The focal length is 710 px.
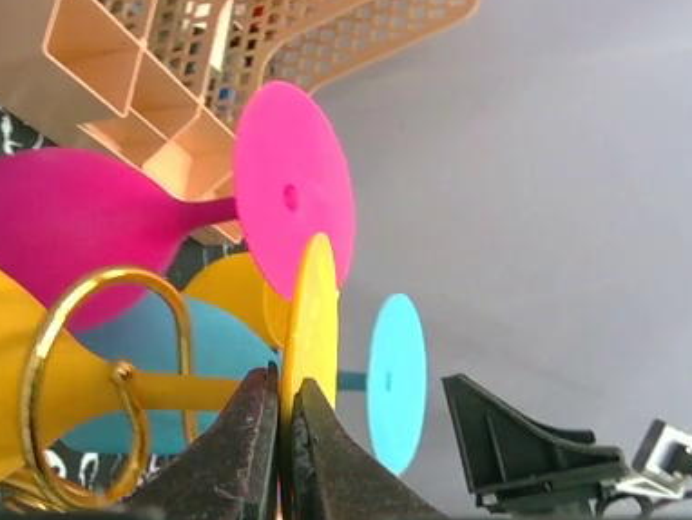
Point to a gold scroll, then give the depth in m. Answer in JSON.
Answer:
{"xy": [89, 385], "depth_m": 0.160}

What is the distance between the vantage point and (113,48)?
53.1 cm

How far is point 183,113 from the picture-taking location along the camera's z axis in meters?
0.600

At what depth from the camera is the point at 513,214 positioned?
818 millimetres

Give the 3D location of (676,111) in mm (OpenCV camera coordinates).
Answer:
(334, -150, 752)

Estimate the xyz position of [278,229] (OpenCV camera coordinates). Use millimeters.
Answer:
(-22, -10, 227)

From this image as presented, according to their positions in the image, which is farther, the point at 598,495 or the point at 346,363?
the point at 346,363

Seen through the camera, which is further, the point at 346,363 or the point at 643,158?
the point at 346,363

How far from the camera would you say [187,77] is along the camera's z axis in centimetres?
62.5

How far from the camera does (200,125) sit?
634 mm

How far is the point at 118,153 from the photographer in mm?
575

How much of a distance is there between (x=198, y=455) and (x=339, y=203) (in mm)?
175

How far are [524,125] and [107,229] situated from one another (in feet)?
2.112

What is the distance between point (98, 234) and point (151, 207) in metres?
0.022

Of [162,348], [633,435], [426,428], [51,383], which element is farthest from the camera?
[426,428]

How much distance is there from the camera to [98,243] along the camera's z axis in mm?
255

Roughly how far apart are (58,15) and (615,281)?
1.944ft

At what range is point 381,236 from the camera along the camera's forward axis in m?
0.883
